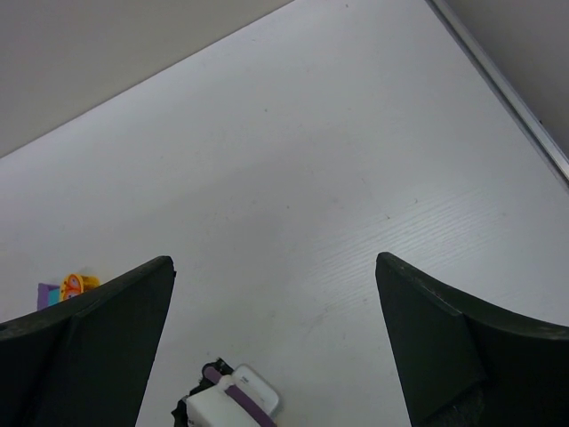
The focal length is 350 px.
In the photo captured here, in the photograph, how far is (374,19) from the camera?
0.503m

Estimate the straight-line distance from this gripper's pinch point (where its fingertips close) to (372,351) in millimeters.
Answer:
279

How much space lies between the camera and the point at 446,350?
85 mm

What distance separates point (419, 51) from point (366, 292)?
0.328 meters

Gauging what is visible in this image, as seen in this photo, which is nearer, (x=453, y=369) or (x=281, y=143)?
(x=453, y=369)

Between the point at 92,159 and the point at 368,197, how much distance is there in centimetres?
44.9

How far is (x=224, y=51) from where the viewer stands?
0.563m

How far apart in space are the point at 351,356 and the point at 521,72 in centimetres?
41.2

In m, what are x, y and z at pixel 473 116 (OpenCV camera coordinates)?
(0.227, -0.121, 0.422)

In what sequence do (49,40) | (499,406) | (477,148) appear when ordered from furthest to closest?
1. (49,40)
2. (477,148)
3. (499,406)

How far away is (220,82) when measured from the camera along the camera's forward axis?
546 millimetres

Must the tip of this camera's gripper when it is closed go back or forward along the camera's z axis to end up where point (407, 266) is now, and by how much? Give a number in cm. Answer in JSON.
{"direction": "back", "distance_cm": 2.6}

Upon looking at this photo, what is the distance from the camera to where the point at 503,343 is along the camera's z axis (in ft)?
0.205

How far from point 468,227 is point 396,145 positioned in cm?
13.0

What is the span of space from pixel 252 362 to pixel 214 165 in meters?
0.269

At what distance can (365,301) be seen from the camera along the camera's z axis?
39.4 centimetres

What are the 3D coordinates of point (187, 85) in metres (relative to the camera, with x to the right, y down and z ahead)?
(-0.160, -0.210, 0.563)

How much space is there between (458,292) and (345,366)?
0.316 m

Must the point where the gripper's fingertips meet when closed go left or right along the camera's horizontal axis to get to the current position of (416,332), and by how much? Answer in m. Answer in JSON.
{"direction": "right", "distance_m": 0.044}

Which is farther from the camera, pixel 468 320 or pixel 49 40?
pixel 49 40

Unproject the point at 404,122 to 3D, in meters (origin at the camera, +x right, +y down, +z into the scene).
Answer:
(0.150, -0.119, 0.444)

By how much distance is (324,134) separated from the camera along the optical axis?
0.469 meters

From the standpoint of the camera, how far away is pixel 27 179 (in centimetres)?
60.1

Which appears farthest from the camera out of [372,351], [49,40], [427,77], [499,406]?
[49,40]

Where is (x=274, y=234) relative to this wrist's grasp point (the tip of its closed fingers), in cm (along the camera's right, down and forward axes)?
(-1.0, 0.4, 29.8)

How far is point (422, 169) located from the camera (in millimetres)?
420
